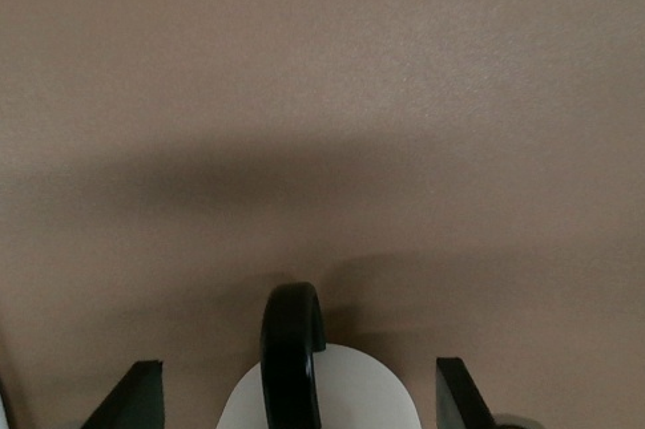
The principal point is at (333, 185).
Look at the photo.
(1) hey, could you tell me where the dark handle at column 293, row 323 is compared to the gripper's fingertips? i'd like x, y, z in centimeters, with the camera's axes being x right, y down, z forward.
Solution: (-0.2, -1.5, 0.3)
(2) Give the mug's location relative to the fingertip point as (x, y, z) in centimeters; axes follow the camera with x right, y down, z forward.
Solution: (0.7, 1.4, -0.5)
